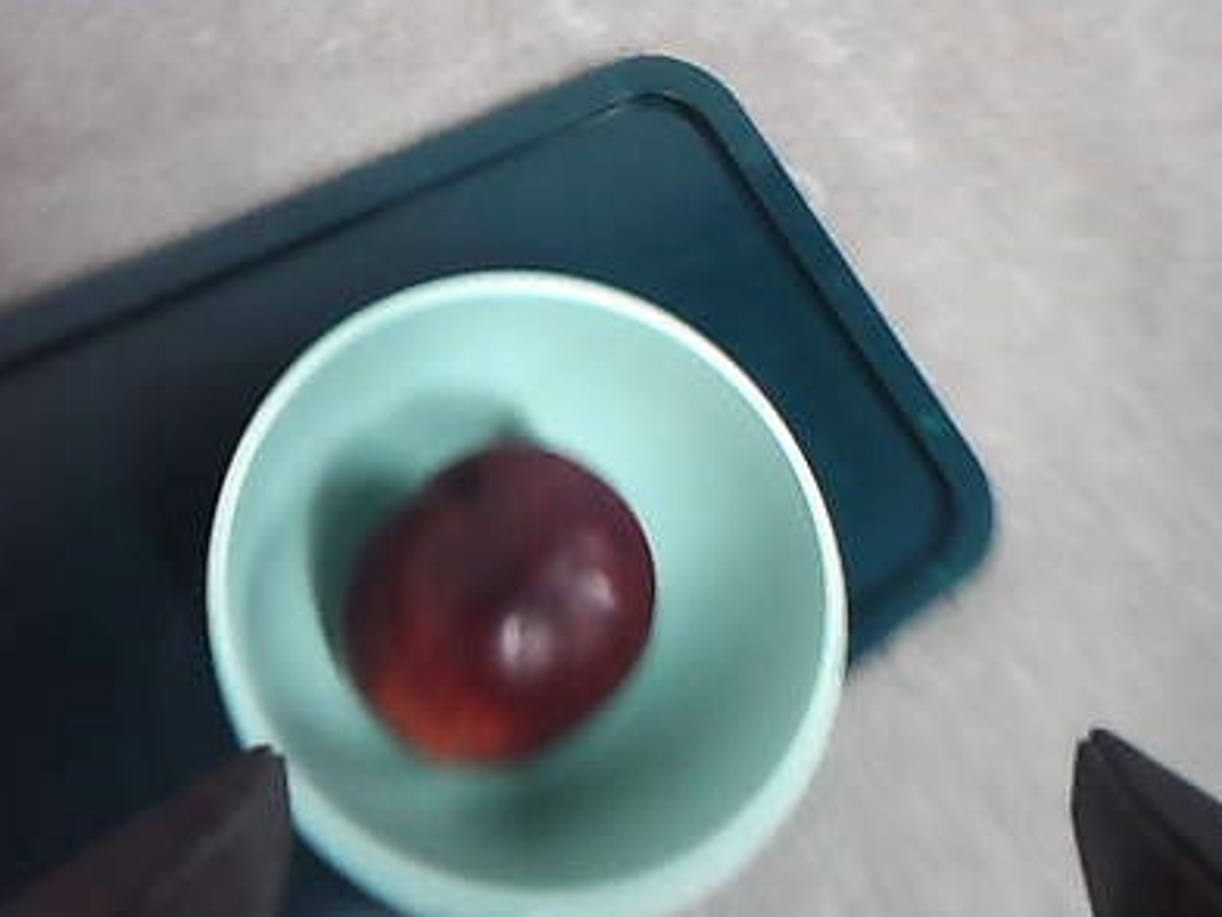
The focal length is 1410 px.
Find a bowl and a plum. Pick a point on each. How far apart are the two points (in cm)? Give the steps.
Bowl: at (727, 734), depth: about 28.8 cm
Plum: at (503, 600), depth: about 26.4 cm
Offset across the image: about 5.2 cm
Depth offset = 28.8 - 26.4 = 2.4 cm
Distance = sqrt(offset across the image^2 + depth offset^2) = sqrt(5.2^2 + 2.4^2) = 5.7 cm
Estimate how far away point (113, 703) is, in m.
0.28
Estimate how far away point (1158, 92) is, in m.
0.46
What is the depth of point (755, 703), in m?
0.29
